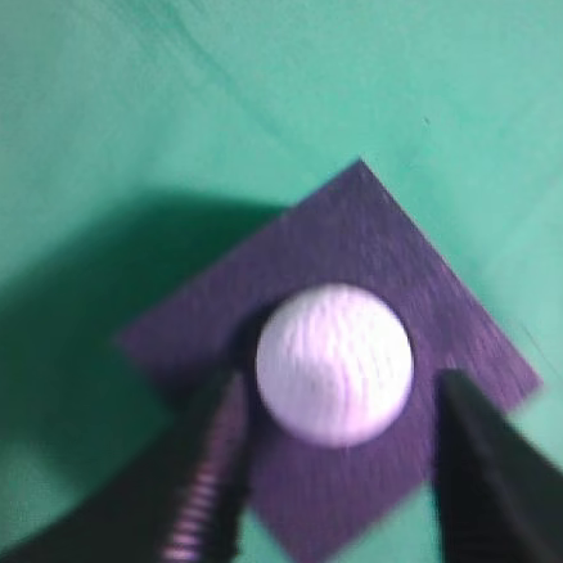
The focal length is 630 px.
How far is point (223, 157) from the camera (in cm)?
24.9
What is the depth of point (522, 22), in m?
0.268
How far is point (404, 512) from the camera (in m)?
0.231
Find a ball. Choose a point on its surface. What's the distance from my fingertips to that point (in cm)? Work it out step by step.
Where the fingertips would meet: pixel (334, 363), depth ≈ 12.1 cm
Ball: pixel (333, 360), depth ≈ 14.3 cm
Forward = object depth - fingertip depth = 14.3 - 12.1 = 2.2 cm
Right of the fingertips ≈ -0.1 cm
Down from the fingertips ≈ 0.4 cm
Straight-line distance = √(forward² + right² + down²) = √(2.2² + (-0.1)² + 0.4²) = 2.2 cm
